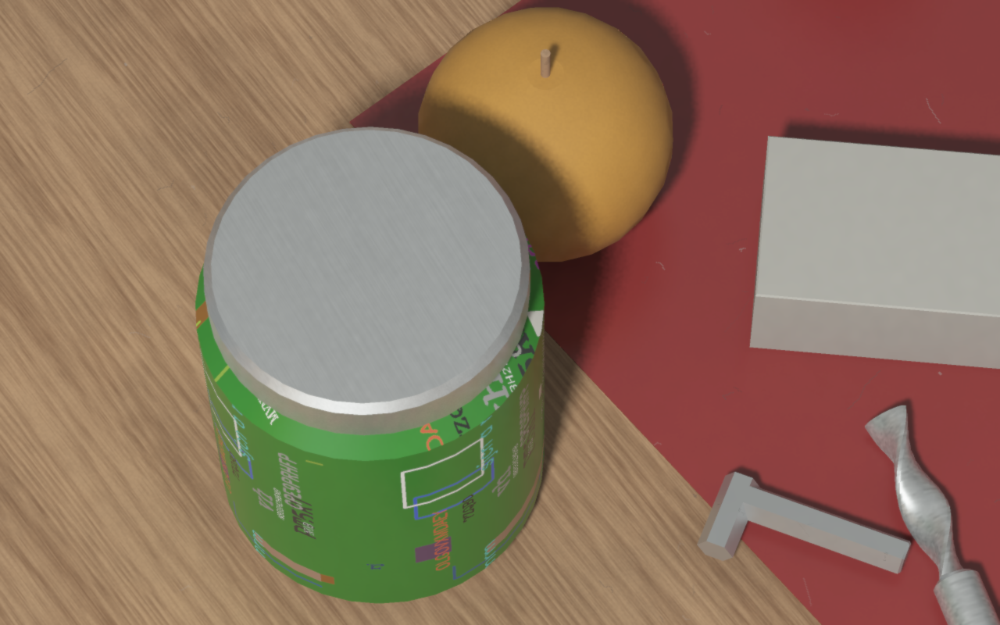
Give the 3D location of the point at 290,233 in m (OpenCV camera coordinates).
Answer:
(-0.050, -0.019, 0.907)

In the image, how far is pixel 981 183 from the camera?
1004mm

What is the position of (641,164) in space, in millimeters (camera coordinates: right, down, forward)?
(37, -39, 989)

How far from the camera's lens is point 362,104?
3.456ft

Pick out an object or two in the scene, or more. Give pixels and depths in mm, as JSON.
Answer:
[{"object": "hex key", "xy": [795, 523], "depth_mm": 983}]

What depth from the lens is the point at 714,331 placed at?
3.342 feet

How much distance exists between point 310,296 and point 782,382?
166mm

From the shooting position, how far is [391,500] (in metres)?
0.921

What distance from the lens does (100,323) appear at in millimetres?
1022

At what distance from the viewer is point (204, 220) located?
1.037 metres

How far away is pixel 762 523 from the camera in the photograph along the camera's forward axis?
3.238 ft

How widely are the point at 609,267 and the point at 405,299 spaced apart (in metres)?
0.140

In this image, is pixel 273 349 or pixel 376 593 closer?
pixel 273 349

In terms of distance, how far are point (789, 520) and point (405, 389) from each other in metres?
0.142

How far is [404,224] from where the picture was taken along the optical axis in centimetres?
90.7

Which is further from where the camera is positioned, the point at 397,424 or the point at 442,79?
the point at 442,79

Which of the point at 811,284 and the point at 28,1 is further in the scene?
the point at 28,1

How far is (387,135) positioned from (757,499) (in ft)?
0.484
